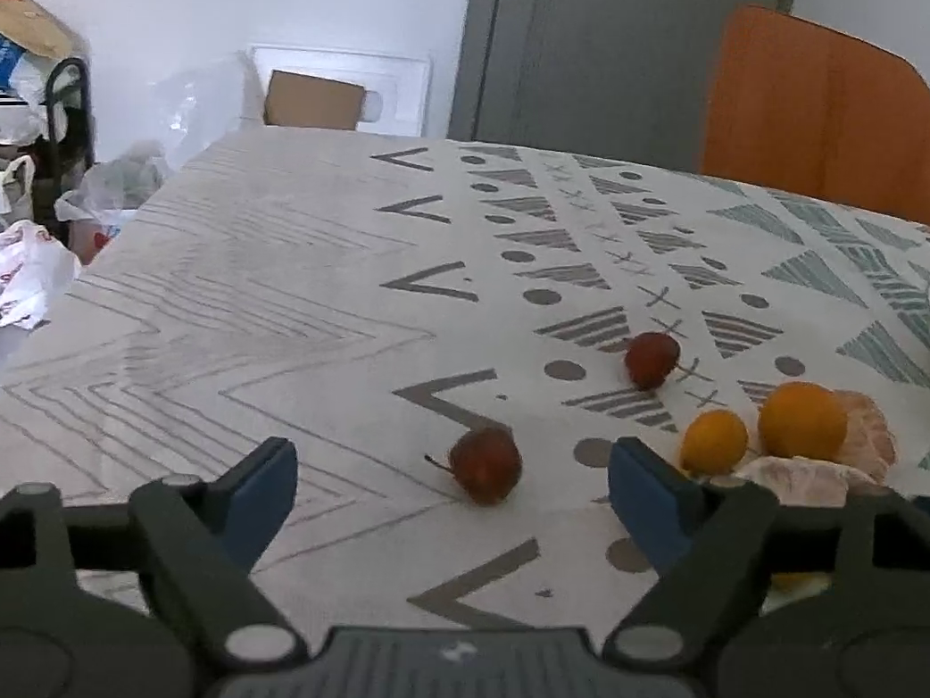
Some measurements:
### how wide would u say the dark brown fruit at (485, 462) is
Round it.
2 centimetres.

